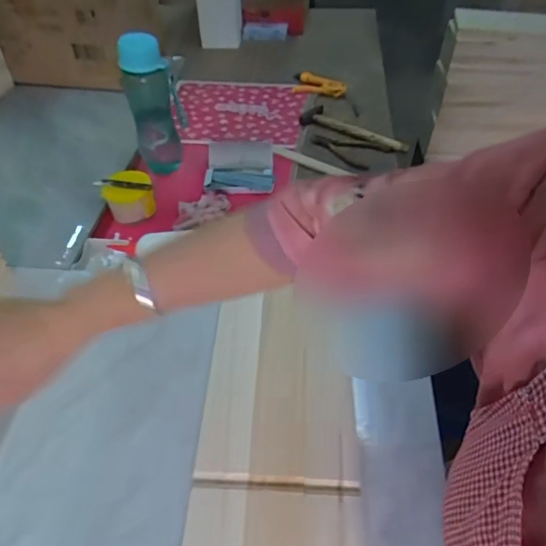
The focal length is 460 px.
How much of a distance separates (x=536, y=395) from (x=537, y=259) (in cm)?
8.1

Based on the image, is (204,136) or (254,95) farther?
(254,95)

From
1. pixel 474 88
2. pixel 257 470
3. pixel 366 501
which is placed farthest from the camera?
pixel 474 88

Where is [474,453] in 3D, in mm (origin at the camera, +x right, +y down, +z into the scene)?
(135, 120, 306)

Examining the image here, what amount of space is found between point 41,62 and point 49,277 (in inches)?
26.66

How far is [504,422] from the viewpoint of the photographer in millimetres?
282

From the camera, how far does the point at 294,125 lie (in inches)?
39.55

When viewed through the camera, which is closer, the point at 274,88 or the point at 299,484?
the point at 299,484

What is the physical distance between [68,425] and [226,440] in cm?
17.7

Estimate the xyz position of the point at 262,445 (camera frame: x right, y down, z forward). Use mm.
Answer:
(-12, 202, 536)

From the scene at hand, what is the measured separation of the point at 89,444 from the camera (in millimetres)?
499

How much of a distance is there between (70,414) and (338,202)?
1.269 ft

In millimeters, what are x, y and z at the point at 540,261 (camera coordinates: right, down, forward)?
(133, -5, 227)

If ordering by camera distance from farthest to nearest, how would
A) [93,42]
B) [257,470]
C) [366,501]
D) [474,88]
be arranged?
[93,42] > [474,88] > [257,470] > [366,501]

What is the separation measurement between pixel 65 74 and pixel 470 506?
1.198 m

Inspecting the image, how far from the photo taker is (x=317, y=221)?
348mm

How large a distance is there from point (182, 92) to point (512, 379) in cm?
106.3

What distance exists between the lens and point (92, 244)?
28.94 inches

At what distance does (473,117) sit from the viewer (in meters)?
0.912

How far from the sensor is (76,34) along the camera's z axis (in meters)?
1.007

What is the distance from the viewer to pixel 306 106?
105.8 cm

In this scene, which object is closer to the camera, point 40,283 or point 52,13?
point 40,283

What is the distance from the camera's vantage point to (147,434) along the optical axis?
0.513 metres
